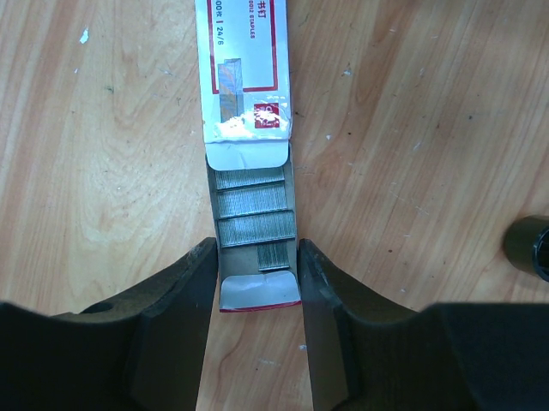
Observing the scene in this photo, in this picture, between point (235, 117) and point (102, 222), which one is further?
point (102, 222)

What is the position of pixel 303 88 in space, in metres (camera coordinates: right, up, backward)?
(0.014, 0.052, -0.151)

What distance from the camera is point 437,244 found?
15.8cm

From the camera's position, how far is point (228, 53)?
0.442ft

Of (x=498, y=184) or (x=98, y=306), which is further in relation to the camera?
(x=498, y=184)

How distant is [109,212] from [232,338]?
0.284 ft

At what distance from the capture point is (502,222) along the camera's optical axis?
0.510 ft

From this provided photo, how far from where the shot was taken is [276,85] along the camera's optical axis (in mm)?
136

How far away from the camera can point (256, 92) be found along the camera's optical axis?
136 millimetres

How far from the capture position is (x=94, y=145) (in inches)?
6.14

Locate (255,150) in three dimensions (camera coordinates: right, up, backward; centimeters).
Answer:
(-0.7, 2.2, -13.8)

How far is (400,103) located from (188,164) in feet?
0.332

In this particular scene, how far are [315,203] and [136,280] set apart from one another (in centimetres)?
9.5

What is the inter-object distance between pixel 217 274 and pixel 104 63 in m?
0.109

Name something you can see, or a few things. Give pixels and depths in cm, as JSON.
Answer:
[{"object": "glossy red-and-white staple box", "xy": [244, 59], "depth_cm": 13.5}, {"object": "staples", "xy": [250, 201], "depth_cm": 14.9}]

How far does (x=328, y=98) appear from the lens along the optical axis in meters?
0.151

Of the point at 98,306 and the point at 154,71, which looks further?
the point at 154,71

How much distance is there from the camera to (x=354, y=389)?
0.062 meters
